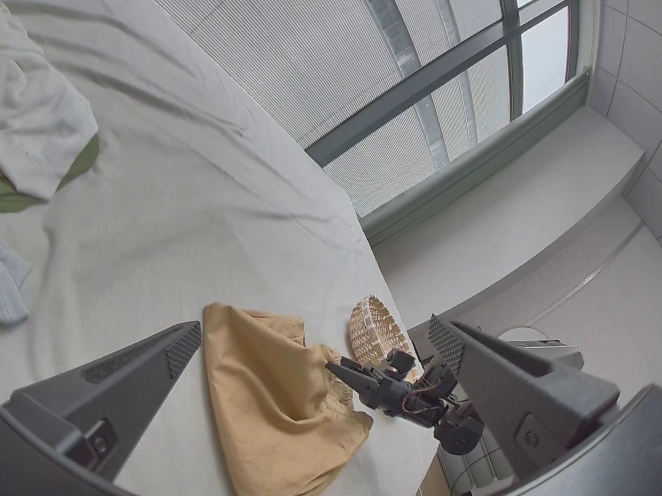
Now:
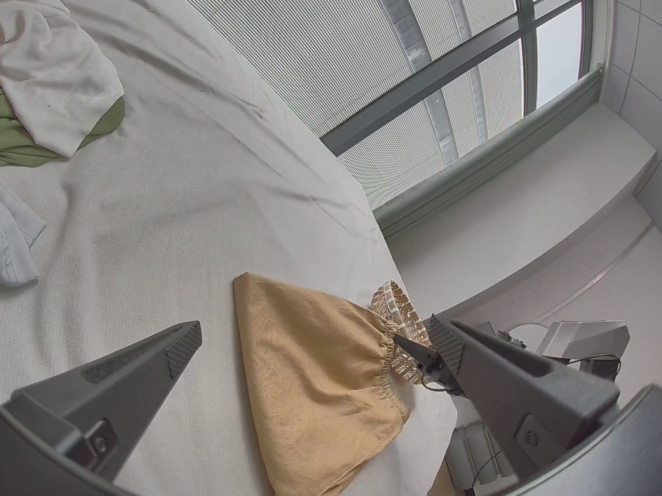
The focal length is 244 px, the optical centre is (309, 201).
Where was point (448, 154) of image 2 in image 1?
[439, 158]
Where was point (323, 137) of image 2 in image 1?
[312, 146]
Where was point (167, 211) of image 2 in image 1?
[141, 245]
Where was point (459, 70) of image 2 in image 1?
[448, 75]
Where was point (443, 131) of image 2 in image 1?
[433, 136]
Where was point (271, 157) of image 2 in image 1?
[249, 177]
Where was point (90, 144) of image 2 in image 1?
[67, 185]
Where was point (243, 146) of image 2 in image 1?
[219, 170]
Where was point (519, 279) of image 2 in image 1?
[508, 284]
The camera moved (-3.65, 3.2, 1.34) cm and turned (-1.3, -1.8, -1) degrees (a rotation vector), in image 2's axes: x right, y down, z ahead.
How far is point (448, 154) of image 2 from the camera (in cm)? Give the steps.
In image 1: (439, 158)
Lens distortion: too large to triangulate
Depth ~ 167.4 cm
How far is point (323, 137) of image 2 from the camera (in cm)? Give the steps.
In image 1: (312, 146)
Lens distortion: small
Corrected for the turn = (312, 146) rotated by (1.3, 1.8, 1) degrees = (321, 140)
Parallax in y = 140 - 137 = 3 px, too small to triangulate
Depth ~ 150.2 cm
